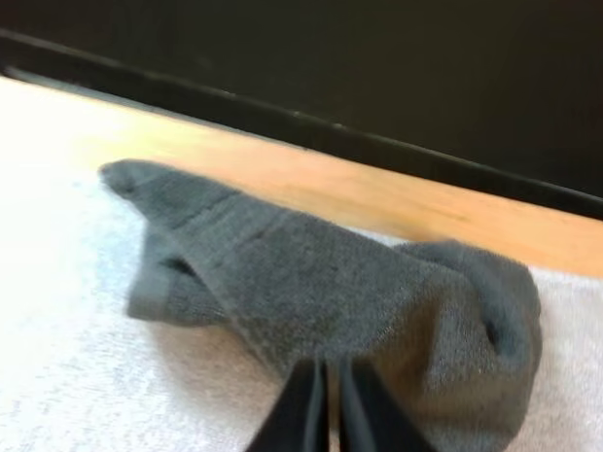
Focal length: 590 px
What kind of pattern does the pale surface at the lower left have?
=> Fine speckles
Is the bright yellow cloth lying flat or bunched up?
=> The cloth is grey rather than bright yellow, and it is bunched up.
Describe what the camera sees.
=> A crumpled grey cloth lies on a pale, speckled surface, with dark gripper fingers reaching in from the bottom edge. Behind it runs a strip of light wood-coloured material, and a dark, nearly black area fills the top of the view.
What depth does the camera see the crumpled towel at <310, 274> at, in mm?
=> 286
